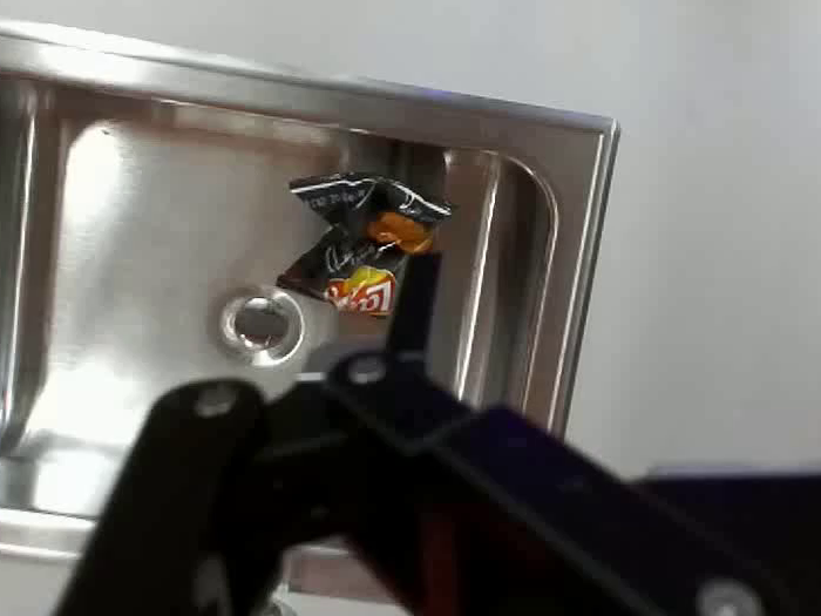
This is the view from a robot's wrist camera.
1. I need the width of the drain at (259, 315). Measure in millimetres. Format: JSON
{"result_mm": 66}
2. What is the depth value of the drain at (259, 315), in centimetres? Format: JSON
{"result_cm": 67.8}
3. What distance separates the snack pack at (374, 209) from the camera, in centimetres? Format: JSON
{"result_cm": 63.5}
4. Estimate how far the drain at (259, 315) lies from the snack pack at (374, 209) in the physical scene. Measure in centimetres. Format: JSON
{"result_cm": 13.5}
